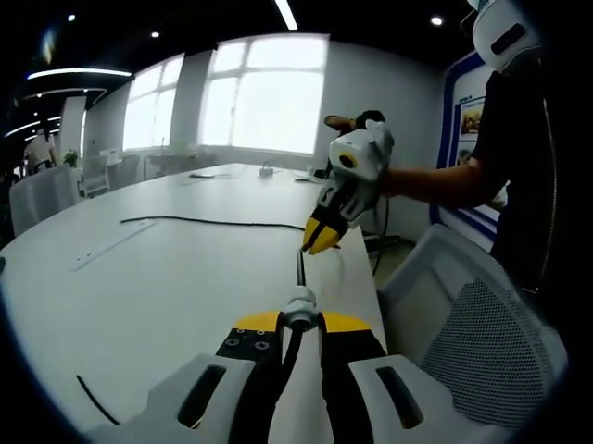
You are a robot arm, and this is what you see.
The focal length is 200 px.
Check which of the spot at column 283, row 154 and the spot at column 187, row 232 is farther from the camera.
the spot at column 283, row 154
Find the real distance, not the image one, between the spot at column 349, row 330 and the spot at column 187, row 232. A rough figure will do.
0.47 metres
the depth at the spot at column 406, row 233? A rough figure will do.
2.46 metres
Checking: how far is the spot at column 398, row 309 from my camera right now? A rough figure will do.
0.28 metres
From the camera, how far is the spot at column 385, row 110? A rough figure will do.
1.93 metres
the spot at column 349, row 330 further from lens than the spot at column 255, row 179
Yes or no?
no
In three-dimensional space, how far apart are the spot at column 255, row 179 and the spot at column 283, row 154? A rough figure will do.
1.36 metres
